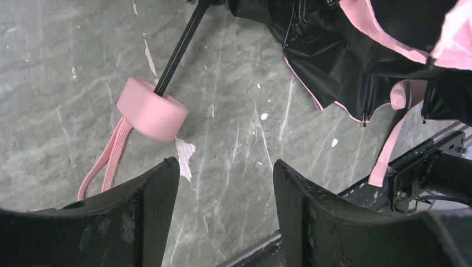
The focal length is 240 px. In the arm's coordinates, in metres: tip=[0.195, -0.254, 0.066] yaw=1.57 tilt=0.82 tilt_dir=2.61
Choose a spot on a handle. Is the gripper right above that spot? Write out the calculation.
Handle: pixel (151, 116)
Spot straight below the gripper: (194, 142)
Error right in the picture ~ -0.041 m
Error up in the picture ~ 0.030 m
Picture right, in the arm's axes = (cos(yaw), sin(yaw)) = (cos(1.57), sin(1.57)) = (0.001, 1.000)
Picture up, in the arm's axes = (-sin(yaw), cos(yaw)) = (-1.000, 0.001)
Move = error right * picture right + error up * picture up = -0.041 * (0.001, 1.000) + 0.030 * (-1.000, 0.001) = (-0.030, -0.041) m
Target = tip + move = (0.195, -0.254) + (-0.030, -0.041) = (0.165, -0.295) m
Distance to move = sqrt((-0.030)**2 + (-0.041)**2) = 0.051 m
Lined up (within 0.02 m)? 0.051 >= 0.02, so no
